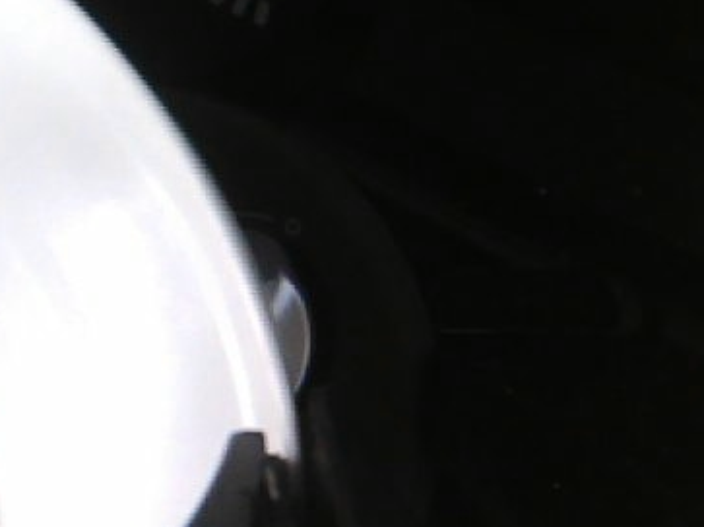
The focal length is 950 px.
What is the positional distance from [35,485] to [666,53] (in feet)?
0.439

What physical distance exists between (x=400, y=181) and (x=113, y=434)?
7.6 cm

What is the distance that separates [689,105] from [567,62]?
0.023 meters

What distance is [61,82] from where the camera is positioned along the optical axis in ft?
0.438

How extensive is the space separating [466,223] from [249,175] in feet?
0.141

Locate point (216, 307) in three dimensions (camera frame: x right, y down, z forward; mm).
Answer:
(-19, 6, 130)

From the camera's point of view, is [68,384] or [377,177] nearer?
[68,384]

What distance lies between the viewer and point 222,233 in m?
0.126

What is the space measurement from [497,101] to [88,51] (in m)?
0.083

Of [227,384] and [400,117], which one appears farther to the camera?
[400,117]

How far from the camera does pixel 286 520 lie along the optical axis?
0.318ft

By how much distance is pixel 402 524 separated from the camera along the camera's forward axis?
0.091m

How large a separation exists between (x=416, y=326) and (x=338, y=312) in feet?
0.050

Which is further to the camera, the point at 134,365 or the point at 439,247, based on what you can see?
the point at 439,247

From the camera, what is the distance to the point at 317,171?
0.184 metres

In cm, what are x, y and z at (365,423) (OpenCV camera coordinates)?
(0.2, 2.4, 14.4)

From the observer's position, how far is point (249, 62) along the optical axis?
0.188 meters

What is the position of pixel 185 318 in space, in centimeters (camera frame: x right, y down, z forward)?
(-2.3, 0.8, 13.3)

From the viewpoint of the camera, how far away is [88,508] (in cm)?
14.5

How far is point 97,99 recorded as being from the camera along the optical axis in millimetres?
131

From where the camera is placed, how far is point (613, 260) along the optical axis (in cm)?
18.1
